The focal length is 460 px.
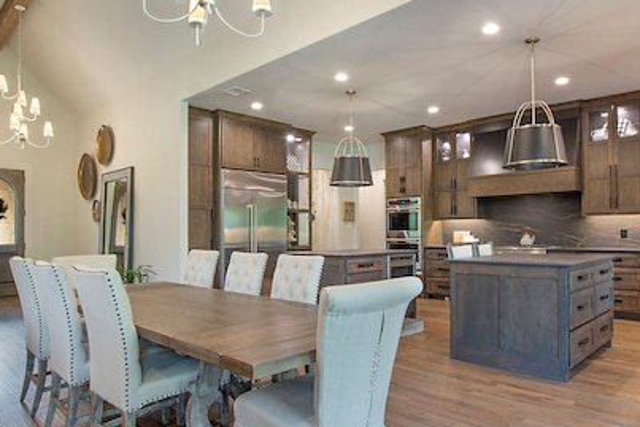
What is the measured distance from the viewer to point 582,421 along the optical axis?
2484 millimetres

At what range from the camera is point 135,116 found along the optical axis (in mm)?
6747

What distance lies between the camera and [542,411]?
2.63 m

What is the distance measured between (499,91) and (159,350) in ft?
15.6

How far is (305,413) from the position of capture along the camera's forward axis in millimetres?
1636

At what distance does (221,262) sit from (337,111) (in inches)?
102

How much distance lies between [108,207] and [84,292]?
225 inches

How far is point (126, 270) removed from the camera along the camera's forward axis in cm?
630

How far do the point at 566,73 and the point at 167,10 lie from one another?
4.29 meters

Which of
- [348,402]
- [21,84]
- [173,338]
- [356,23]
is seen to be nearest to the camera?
[348,402]

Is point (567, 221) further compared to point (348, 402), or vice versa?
point (567, 221)

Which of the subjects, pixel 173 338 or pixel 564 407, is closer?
pixel 173 338

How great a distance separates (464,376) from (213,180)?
418 cm

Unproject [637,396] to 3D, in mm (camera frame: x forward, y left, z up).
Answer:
(2831, -2082, -1197)

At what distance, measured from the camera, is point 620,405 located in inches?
106

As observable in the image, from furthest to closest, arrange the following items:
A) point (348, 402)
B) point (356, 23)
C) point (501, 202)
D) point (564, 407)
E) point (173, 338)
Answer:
point (501, 202)
point (356, 23)
point (564, 407)
point (173, 338)
point (348, 402)

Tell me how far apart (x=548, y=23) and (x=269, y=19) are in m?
2.49

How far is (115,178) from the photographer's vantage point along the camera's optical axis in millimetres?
7165

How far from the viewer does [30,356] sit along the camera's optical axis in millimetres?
3104

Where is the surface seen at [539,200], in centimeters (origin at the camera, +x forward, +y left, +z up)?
(651, -320, 18)

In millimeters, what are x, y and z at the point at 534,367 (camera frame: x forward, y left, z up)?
(3260, -1595, -1146)

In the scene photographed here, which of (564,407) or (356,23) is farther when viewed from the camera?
(356,23)

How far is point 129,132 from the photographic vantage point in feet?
22.6
